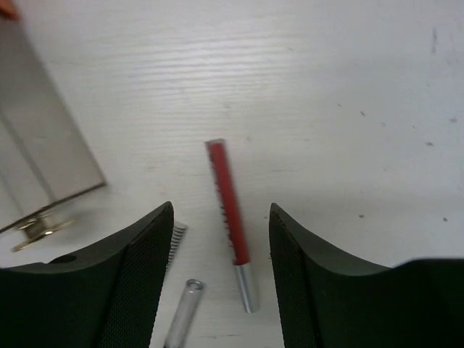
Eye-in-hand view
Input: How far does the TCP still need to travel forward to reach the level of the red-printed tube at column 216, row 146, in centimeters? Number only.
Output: 6.7
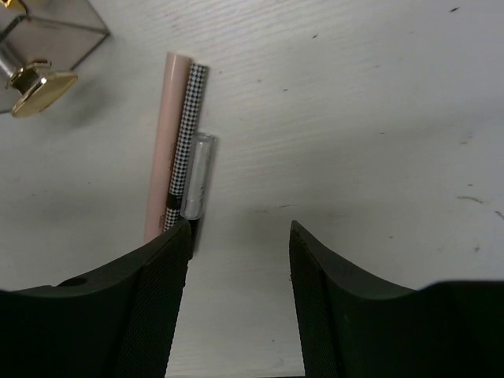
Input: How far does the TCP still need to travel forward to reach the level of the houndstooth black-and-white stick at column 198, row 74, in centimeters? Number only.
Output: 8.5
